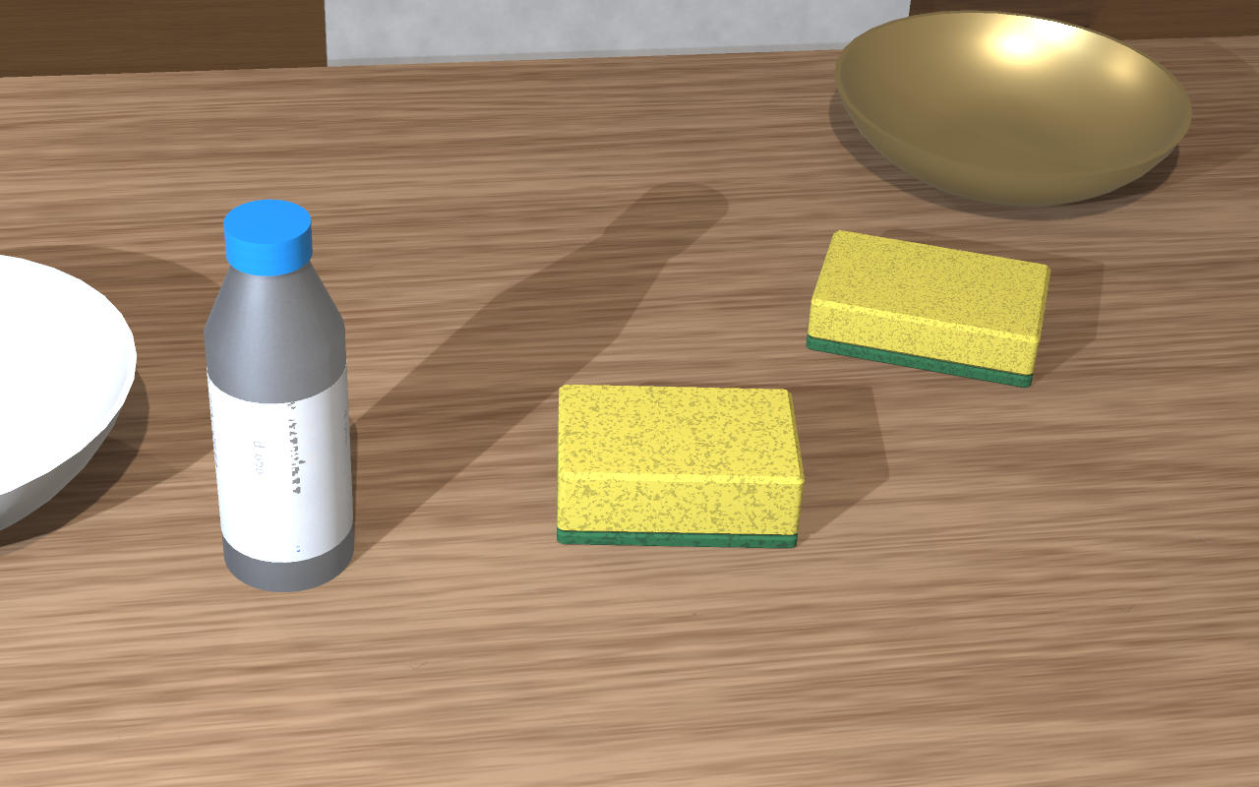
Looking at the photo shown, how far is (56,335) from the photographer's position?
0.854 metres

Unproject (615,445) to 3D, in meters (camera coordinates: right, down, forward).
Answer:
(-0.006, 0.020, 0.805)

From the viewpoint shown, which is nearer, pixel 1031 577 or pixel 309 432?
pixel 309 432

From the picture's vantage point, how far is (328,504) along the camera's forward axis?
76.4cm

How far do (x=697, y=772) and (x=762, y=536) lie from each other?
0.413 ft

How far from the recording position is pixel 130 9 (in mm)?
2549

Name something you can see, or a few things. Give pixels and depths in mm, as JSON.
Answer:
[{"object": "bottle", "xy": [278, 405], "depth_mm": 727}]

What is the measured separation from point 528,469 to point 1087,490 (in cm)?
23.3

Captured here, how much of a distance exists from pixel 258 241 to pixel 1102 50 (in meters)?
0.574

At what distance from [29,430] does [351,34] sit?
1531 millimetres

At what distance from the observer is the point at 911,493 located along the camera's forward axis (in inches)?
33.30

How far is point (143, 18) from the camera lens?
2531mm

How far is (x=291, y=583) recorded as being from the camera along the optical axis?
77.6cm

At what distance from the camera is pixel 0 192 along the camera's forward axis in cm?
100.6

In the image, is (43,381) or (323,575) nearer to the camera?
(323,575)

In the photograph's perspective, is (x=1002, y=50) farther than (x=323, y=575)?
Yes

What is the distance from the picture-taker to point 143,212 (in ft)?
3.270

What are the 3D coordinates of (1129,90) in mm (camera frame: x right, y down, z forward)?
(267, -162, 1092)
